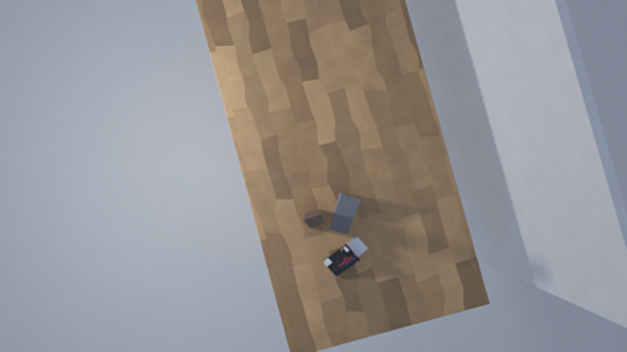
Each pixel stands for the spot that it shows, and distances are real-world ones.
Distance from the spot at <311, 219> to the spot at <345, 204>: 14.5 centimeters
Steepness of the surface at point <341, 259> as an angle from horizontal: 30 degrees
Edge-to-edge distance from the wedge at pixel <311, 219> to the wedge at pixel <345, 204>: 1.7 centimeters
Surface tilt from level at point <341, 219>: 37 degrees
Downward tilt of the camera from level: 89 degrees
